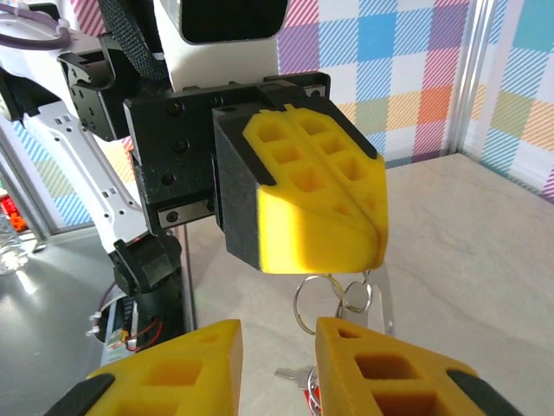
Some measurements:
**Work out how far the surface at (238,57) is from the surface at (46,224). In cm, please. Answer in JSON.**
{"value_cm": 75.2}

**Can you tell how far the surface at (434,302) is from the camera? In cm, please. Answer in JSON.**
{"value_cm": 49.8}

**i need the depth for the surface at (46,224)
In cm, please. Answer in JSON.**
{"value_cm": 72.6}

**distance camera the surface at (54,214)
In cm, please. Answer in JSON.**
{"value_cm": 73.4}

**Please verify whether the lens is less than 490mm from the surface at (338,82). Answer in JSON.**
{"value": false}

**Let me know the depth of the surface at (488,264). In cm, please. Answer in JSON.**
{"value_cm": 54.8}

